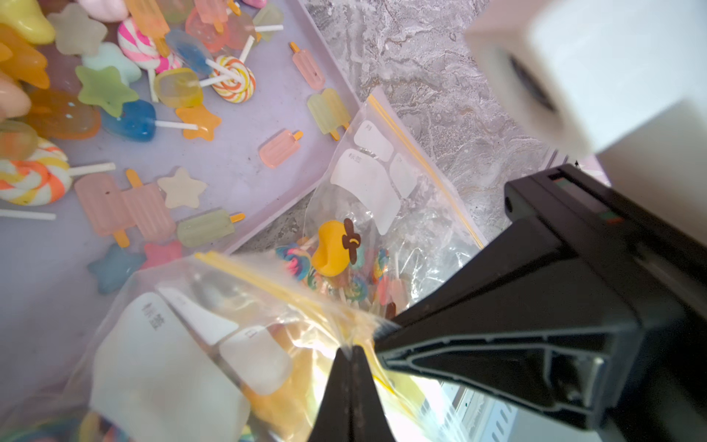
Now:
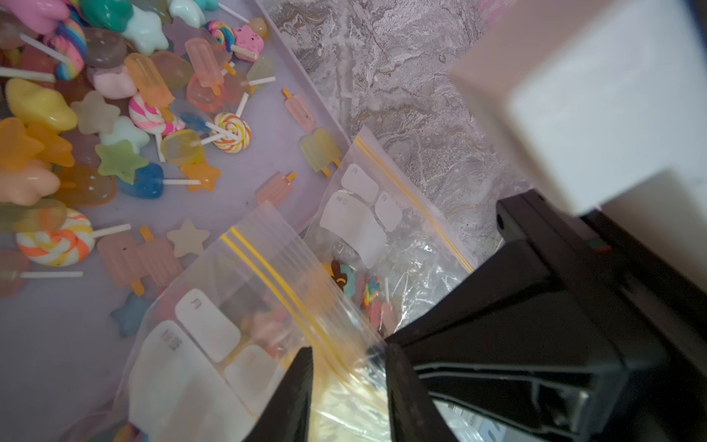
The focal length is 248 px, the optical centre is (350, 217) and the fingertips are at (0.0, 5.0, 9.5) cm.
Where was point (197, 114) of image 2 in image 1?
[197, 47]
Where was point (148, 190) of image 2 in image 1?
[137, 129]
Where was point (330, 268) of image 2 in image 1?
[342, 226]
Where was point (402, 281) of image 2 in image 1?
[411, 258]
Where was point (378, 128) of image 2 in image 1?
[389, 97]
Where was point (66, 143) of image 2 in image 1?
[40, 56]
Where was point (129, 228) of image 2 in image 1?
[113, 168]
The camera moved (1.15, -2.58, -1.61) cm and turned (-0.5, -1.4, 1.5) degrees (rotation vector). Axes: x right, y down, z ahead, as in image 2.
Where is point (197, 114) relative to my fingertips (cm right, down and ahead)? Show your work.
Match in image 1: (197, 47)
Lens distortion: small
Without the rotation = (197, 47) rotated by (0.5, 1.4, -1.5) degrees = (200, 50)
Parallax in y = 50 - 114 = -64 px
Pixels from centre = 50 - 217 = -167 px
Depth = (focal length * move down - pixels from centre * move ahead) / parallax = (248 * (-2.58) - (-167) * (-1.61)) / (-64) = (-639.84 - 268.87) / (-64) = -908.71 / (-64) = 14.2 cm
Right of the camera ≈ -8.8 cm
Down from the camera ≈ -5.5 cm
Offset = (right, down, depth) - fingertips = (-8.8, -5.5, 14.2) - (0.0, 5.0, 9.5) = (-8.8, -10.5, 4.7) cm
Would closing now pinch that exact spot? no
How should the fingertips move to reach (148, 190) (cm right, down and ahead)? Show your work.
Match in image 1: (137, 129)
Lens distortion: small
Without the rotation = (137, 129) rotated by (0.5, 1.4, -1.5) degrees = (145, 134)
Parallax in y = 134 - 190 = -56 px
Pixels from centre = 134 - 217 = -83 px
Depth = (focal length * move down - pixels from centre * move ahead) / parallax = (248 * (-2.58) - (-83) * (-1.61)) / (-56) = (-639.84 - 133.63) / (-56) = -773.47 / (-56) = 13.8 cm
Right of the camera = (x - centre x) * depth / focal length = (148 - 350) * 13.8 / 248 = -11.2 cm
Down from the camera = (y - centre y) * depth / focal length = (190 - 217) * 13.8 / 248 = -1.5 cm
Offset = (right, down, depth) - fingertips = (-11.2, -1.5, 13.8) - (0.0, 5.0, 9.5) = (-11.2, -6.5, 4.3) cm
Would closing now pinch that exact spot? no
